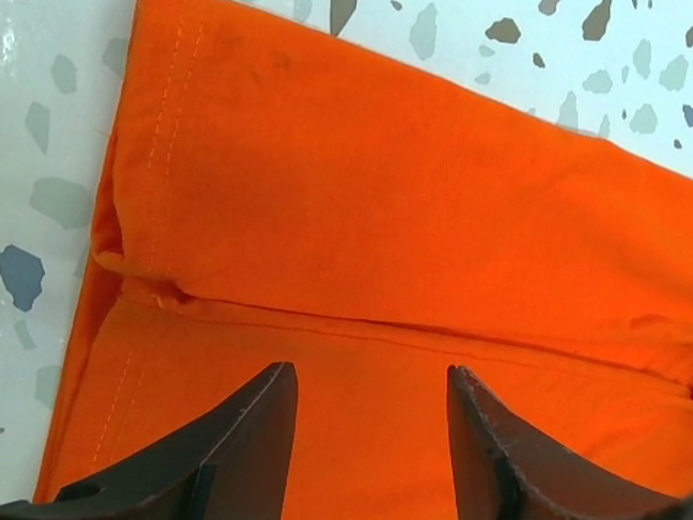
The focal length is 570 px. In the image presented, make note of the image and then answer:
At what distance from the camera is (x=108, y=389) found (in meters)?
0.207

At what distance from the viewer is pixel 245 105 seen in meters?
0.205

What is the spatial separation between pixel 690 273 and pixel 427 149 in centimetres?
19.6

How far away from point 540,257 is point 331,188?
0.383ft

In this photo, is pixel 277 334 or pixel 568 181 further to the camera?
pixel 568 181

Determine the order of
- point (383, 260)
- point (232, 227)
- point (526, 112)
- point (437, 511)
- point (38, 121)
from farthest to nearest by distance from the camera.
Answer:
1. point (437, 511)
2. point (526, 112)
3. point (383, 260)
4. point (232, 227)
5. point (38, 121)

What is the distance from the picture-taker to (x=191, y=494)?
7.3 centimetres

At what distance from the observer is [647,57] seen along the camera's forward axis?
288 mm

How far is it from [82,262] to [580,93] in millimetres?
234

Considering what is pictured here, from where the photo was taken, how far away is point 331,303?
23.6 cm

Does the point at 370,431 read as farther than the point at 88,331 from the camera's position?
Yes

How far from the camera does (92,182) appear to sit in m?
0.198

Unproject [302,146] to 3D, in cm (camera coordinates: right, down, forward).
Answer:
(-1.6, -4.2, 21.7)

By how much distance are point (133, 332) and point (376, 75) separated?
0.429 feet

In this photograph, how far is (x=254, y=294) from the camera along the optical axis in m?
0.221

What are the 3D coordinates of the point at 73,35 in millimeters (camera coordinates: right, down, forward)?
(-85, -70, 187)

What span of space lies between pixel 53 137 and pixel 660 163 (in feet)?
0.972

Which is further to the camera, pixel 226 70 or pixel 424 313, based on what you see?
pixel 424 313

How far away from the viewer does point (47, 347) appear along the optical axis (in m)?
0.202

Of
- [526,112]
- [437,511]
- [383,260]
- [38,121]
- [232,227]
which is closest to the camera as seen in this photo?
[38,121]

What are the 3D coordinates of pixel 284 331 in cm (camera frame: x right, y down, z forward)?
(-2.4, 2.9, 23.1)

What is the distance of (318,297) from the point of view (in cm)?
23.3

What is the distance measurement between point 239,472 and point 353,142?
15.6cm
